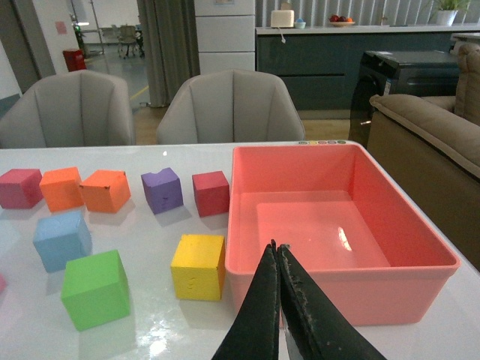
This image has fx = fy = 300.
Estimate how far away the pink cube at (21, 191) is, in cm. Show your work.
Real size ≈ 7.9 cm
Opposite edges: (21, 169), (21, 208)
Apparent size = 208 − 169 = 39 px
Depth = focal length × real size ÷ apparent size = 300 × 7.9 ÷ 39 = 60.8 cm
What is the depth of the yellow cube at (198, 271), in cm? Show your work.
Real size ≈ 8.5 cm
Opposite edges: (198, 235), (198, 299)
Apparent size = 299 − 235 = 64 px
Depth = focal length × real size ÷ apparent size = 300 × 8.5 ÷ 64 = 39.8 cm
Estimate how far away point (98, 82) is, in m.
1.039
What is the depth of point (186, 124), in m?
1.008
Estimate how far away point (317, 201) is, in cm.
59.1
